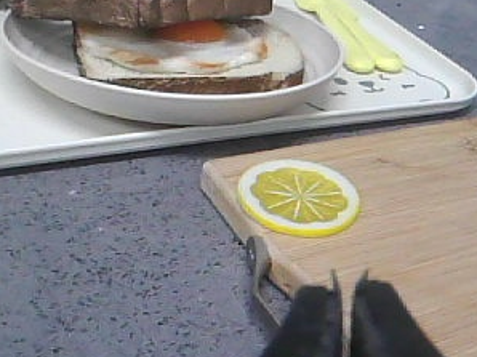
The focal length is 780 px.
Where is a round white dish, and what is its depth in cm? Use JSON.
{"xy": [39, 44], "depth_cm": 46.1}
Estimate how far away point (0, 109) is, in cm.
41.7
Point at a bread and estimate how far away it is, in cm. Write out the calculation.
Location: (130, 4)
Opposite edges: (8, 4), (271, 4)
Size in pixels = 271 - 8 = 263 px
Real size ≈ 15.0 cm
Depth = focal length * real size / size in pixels = 780 * 15.0 / 263 = 44.5 cm
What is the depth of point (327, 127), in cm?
47.0
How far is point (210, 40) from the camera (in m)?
0.46
